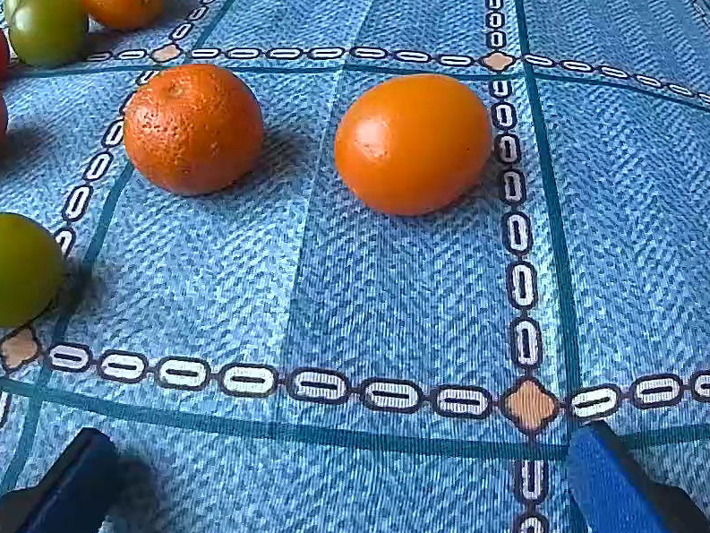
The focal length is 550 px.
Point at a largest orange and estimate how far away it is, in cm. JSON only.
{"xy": [414, 142], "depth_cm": 12.7}
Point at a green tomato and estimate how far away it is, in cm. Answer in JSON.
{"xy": [6, 255], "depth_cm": 11.4}
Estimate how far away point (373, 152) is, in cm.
13.0
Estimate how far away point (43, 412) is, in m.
0.114
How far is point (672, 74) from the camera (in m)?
0.189
